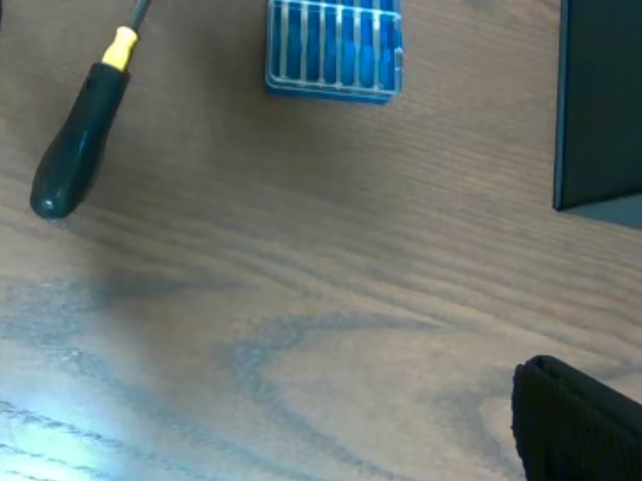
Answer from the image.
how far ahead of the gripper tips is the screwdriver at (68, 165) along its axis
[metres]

0.165 metres

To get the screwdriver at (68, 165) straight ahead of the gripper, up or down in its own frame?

down

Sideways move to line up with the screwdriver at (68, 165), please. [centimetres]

left 7.6 centimetres

